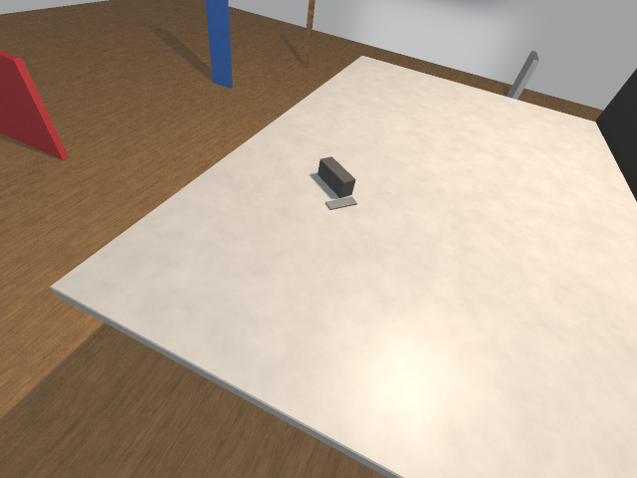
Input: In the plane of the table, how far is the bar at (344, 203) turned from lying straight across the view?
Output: Approx. 25°.
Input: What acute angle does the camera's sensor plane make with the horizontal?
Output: Approx. 45°.
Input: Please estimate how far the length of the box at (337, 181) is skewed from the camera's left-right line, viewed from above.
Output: Approx. 58°.
